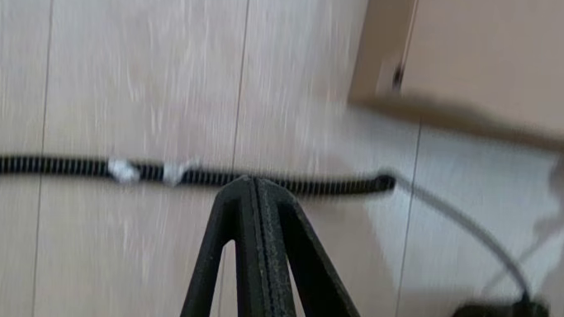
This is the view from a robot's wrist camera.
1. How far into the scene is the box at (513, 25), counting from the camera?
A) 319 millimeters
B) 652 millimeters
B
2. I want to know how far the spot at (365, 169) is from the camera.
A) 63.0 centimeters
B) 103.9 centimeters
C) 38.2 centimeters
A
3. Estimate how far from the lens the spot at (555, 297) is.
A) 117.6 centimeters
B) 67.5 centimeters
B
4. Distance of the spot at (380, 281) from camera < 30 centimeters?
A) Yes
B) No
B
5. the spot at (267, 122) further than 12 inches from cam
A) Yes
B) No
A
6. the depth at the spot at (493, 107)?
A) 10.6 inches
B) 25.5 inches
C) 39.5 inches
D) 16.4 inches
B
